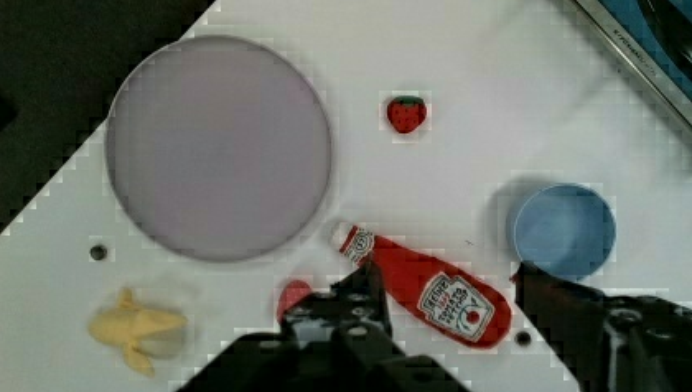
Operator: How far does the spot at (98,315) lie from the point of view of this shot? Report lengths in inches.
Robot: 22.3 in
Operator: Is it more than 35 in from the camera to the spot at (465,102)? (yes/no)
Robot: no
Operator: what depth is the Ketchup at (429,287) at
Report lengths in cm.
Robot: 53.5 cm
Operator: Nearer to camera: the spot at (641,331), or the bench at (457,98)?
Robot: the spot at (641,331)
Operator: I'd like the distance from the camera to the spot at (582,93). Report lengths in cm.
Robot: 57.6 cm
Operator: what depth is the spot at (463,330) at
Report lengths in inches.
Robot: 21.0 in
